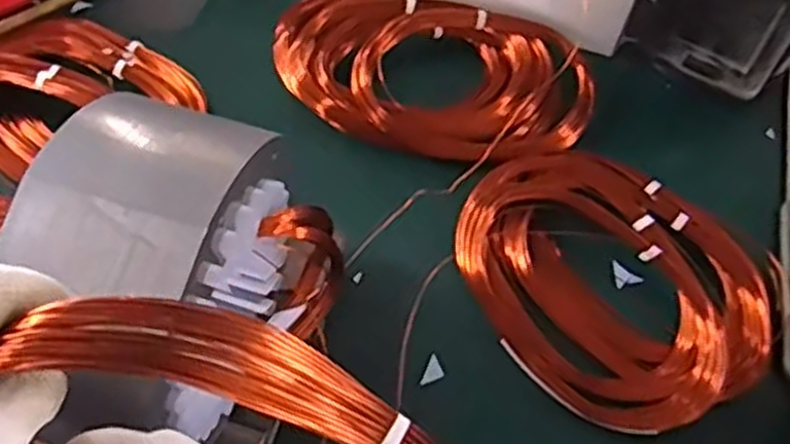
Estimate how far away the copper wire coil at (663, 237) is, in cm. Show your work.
Edges: (459, 272), (766, 272)
Real size ~ 18.1 cm
Size in pixels = 766 - 459 = 307 px
Focal length ~ 800 px
Distance = focal length * real size / size in pixels = 800 * 18.1 / 307 = 47.2 cm
